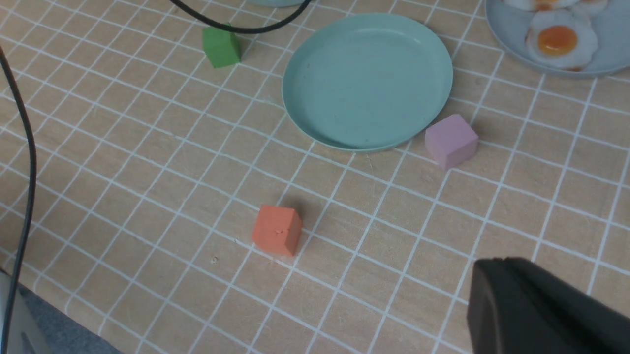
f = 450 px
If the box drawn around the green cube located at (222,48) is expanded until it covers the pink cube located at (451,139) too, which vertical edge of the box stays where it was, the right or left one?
left
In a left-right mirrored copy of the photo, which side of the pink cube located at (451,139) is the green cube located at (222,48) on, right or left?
right
